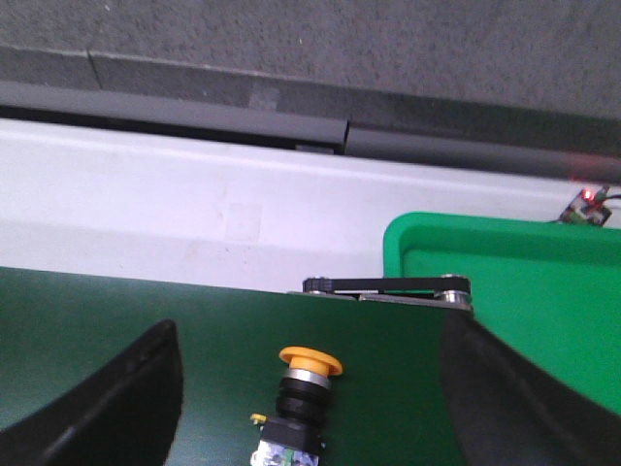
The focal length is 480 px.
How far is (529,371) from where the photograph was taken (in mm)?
84

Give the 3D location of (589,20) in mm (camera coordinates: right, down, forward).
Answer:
(283, -202, 483)

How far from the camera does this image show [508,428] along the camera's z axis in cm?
8.0

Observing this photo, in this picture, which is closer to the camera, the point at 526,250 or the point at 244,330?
the point at 244,330

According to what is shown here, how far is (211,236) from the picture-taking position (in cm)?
41.7

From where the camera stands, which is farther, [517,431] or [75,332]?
[75,332]

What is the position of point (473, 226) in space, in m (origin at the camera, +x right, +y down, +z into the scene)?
(0.142, 0.004, 0.409)

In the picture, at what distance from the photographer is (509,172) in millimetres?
489

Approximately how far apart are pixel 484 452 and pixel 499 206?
0.405 meters

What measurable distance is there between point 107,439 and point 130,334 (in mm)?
239

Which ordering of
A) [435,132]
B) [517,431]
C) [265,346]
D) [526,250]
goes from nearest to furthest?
[517,431]
[265,346]
[526,250]
[435,132]

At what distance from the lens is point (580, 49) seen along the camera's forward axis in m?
0.457

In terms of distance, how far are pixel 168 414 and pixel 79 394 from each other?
2.6cm

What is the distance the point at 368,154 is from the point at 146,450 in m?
0.423

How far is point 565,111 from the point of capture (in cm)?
40.7

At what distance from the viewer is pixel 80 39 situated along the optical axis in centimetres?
40.2

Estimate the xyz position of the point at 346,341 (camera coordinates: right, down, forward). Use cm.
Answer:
(2.5, 7.7, 30.7)

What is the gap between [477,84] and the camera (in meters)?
0.417

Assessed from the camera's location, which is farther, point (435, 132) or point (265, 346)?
point (435, 132)

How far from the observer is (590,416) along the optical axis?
0.229 feet

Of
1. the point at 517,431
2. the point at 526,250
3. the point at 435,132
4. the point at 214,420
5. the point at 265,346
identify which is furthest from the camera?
the point at 435,132

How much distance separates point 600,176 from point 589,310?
0.499 feet

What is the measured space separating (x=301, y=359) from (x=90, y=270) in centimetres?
20.5
